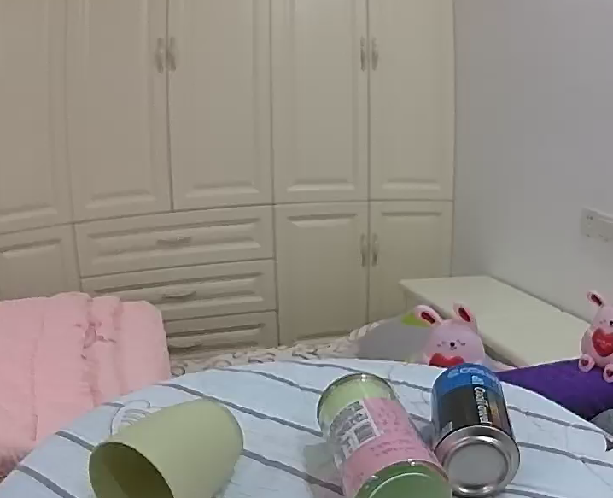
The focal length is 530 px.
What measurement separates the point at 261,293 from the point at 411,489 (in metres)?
1.857

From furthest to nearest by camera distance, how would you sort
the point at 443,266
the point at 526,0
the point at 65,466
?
the point at 443,266, the point at 526,0, the point at 65,466

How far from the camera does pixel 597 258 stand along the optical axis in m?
1.394

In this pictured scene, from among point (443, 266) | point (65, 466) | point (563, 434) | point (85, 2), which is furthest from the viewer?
point (443, 266)

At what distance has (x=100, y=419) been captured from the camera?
46.1 cm

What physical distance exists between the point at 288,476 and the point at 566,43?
1.613m

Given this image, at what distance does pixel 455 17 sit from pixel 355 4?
44.3 centimetres

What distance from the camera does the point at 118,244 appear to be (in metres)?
1.962

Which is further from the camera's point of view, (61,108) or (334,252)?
(334,252)

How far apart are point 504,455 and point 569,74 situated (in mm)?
1503

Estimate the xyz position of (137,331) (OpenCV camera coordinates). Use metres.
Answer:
(-0.462, 0.212, 1.371)

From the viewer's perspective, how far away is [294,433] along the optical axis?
434mm

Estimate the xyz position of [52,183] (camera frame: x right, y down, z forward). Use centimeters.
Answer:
(-96.5, -29.3, 186.1)

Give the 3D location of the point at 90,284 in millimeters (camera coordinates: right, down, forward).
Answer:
(-850, 108, 1956)

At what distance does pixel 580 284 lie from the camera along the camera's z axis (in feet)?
4.847

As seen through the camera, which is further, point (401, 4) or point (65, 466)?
point (401, 4)

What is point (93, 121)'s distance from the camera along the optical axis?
1.864 metres

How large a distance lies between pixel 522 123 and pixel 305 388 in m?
1.555

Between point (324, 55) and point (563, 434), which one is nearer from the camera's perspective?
point (563, 434)

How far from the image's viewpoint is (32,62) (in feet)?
5.770

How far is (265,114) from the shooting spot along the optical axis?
6.625 feet

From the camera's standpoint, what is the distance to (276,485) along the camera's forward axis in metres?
0.360

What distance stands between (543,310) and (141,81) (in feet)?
5.376
